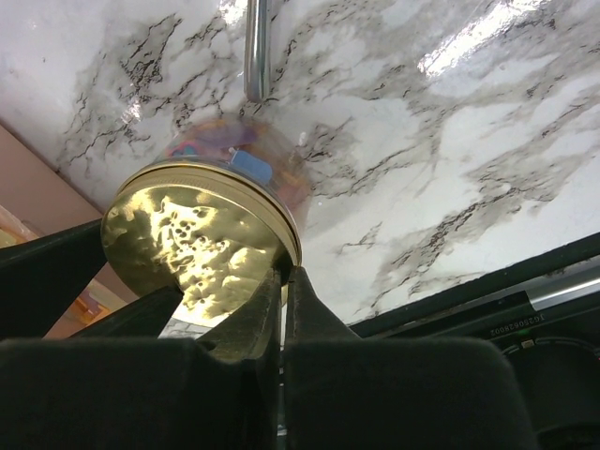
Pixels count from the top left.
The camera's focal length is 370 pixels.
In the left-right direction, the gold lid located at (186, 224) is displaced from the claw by 4 cm to the left.
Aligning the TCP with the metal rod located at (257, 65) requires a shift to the left.
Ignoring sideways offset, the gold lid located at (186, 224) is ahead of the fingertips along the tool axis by 1 cm.
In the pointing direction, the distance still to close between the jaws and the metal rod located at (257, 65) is 7 cm.
